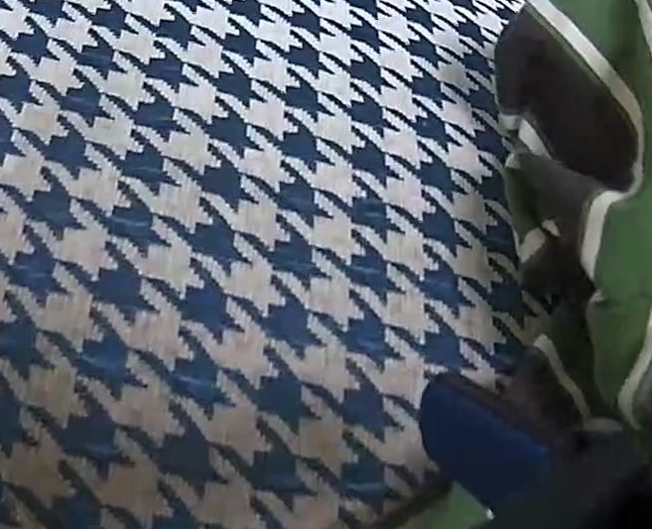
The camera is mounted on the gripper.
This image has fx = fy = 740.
(1) Taking 4 in as the threshold, is the surface at x=456, y=239 beyond it from the camera?
Solution: Yes.
(2) Of the surface at x=134, y=222 and the surface at x=272, y=22, which is a longer way from the camera?
Solution: The surface at x=272, y=22.
(3) Is the surface at x=437, y=508 farther from the camera than the surface at x=116, y=56, or is it the other way around?
Solution: The surface at x=116, y=56.
(4) depth of the surface at x=182, y=197
Measure in inches. No need to be exact.
Solution: ~9 in.
